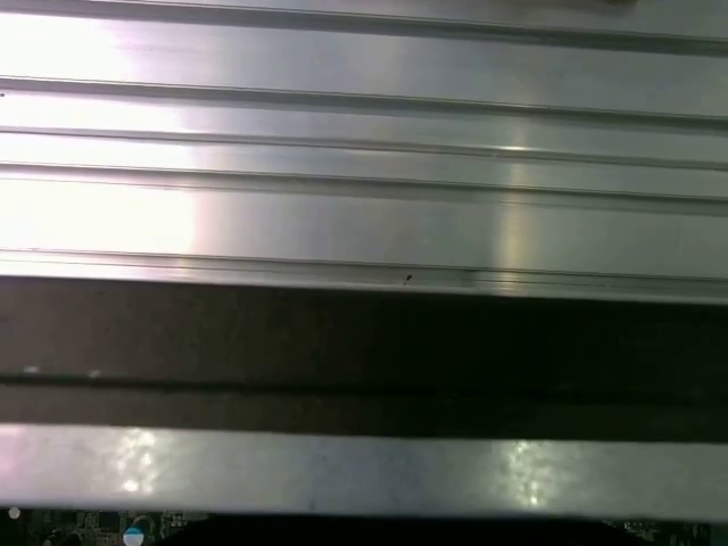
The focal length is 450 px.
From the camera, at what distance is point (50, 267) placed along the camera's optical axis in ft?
0.664

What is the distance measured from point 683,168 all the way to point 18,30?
0.315m

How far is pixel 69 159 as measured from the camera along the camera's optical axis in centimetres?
20.0

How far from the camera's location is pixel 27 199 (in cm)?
20.0

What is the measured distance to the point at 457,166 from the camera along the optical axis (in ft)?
0.686

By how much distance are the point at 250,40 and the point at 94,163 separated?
90 millimetres

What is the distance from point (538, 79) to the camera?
21.2 centimetres

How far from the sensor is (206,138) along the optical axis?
0.671 feet

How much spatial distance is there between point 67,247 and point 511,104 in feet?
0.698

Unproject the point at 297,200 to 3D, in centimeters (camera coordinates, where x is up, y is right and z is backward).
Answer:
(3.7, -3.0, -21.1)

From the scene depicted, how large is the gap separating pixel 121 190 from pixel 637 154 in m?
0.242

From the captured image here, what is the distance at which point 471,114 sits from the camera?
0.691 feet

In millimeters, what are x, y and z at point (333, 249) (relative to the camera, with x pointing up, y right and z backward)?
(14, -14, -213)

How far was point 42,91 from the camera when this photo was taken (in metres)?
0.202

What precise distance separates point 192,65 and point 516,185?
16.0cm

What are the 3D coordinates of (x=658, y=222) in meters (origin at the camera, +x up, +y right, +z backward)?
(0.028, 0.145, -0.220)

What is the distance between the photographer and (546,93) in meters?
0.212

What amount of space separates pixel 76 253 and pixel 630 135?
0.265 metres
